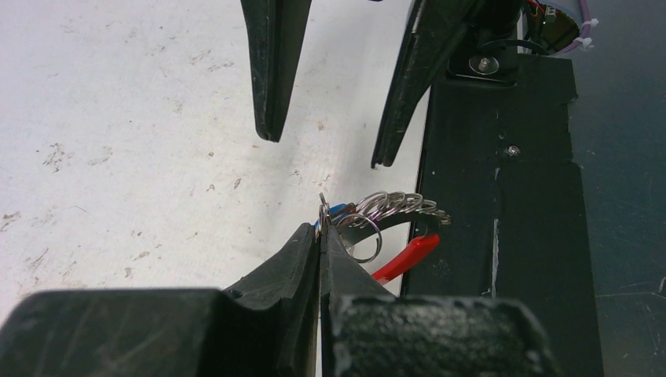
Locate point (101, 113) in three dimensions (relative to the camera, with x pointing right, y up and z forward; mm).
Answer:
(-245, 85, 359)

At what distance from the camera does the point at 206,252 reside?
27.8 cm

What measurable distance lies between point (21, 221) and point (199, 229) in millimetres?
167

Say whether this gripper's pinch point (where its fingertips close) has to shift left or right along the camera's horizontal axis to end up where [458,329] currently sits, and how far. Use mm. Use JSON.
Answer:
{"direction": "right", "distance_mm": 17}

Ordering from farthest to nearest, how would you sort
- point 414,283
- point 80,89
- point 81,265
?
point 80,89 > point 81,265 > point 414,283

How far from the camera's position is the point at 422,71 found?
11.4 cm

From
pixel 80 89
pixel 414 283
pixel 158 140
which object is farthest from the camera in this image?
pixel 80 89

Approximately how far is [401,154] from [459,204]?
0.068 metres

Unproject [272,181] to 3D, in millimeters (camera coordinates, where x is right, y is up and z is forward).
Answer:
(-52, 11, 307)

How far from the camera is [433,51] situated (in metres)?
0.110

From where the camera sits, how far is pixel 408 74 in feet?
0.375

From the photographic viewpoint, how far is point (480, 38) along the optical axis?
36.4cm

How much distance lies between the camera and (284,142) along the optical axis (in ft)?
1.072

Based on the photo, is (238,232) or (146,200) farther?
(146,200)

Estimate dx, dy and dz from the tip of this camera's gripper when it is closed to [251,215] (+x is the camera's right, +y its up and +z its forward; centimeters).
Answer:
(-6.3, -0.3, 14.2)

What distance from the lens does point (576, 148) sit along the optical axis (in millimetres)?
304

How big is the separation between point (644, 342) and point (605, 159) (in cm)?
15.1

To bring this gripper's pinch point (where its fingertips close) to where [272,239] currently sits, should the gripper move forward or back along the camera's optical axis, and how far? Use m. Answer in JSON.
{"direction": "forward", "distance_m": 0.131}

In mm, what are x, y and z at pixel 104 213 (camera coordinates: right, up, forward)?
(-202, -18, 301)

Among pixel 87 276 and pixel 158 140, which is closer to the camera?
pixel 87 276

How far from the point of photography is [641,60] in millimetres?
349

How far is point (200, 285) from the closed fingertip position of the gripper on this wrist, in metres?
0.161

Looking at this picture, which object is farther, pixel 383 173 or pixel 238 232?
pixel 383 173

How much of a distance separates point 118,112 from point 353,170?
260mm

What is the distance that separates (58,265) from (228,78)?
237 millimetres

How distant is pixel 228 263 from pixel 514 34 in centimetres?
38.1

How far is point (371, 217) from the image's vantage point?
0.500ft
